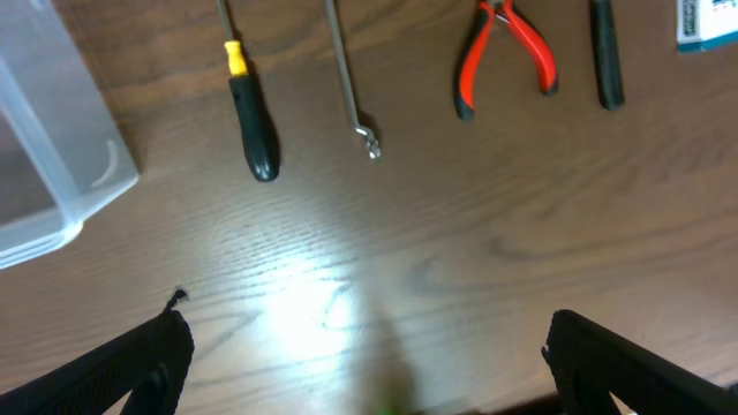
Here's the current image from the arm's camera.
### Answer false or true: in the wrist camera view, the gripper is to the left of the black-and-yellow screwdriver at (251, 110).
False

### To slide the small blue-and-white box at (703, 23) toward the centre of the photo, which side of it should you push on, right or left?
Right

